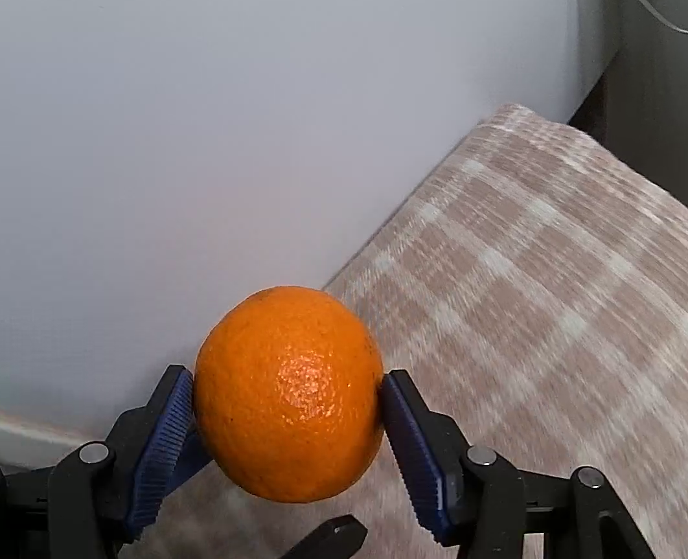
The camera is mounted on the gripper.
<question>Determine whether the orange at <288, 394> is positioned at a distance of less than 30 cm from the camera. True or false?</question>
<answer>true</answer>
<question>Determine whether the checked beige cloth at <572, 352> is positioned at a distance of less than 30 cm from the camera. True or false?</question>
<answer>true</answer>
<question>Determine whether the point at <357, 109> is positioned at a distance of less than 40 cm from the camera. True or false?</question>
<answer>true</answer>
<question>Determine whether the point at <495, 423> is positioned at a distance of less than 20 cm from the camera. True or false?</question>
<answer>true</answer>
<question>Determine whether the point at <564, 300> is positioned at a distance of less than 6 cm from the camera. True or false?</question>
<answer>false</answer>
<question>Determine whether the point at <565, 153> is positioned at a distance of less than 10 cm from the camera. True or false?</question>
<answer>false</answer>
